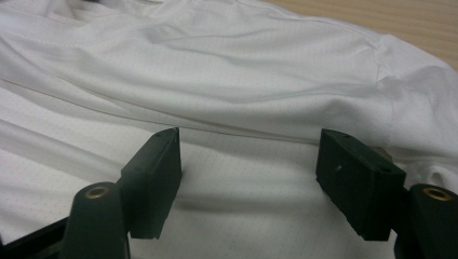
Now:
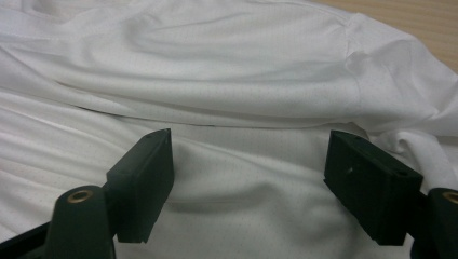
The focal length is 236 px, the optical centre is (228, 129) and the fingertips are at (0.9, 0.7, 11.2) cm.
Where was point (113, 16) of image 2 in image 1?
[133, 24]
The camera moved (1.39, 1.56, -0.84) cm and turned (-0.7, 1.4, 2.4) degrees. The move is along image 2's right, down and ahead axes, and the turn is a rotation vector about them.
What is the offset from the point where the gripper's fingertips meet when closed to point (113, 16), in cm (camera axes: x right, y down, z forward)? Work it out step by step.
In image 1: (133, 24)
Lens distortion: small
Corrected for the turn = (133, 24) rotated by (0.7, -1.4, -2.4) degrees = (121, 24)
Disparity in x = 121 − 113 = 8 px, too small to triangulate
Depth by eye ≈ 18.5 cm
Right of the camera = (x − centre x) × depth / focal length = (113 − 228) × 18.5 / 236 = -9.0 cm
Down from the camera = (y − centre y) × depth / focal length = (16 − 129) × 18.5 / 236 = -8.9 cm
From the fingertips = (right, down, depth) − fingertips = (-9.0, -8.9, 18.5) − (0.9, 0.7, 11.2) = (-9.9, -9.6, 7.3) cm
Between the fingers? no
